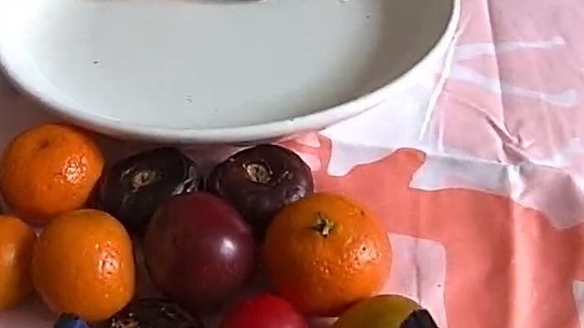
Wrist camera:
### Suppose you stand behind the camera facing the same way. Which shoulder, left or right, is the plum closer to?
left

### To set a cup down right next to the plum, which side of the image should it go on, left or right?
left

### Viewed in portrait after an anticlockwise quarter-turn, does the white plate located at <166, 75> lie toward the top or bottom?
bottom

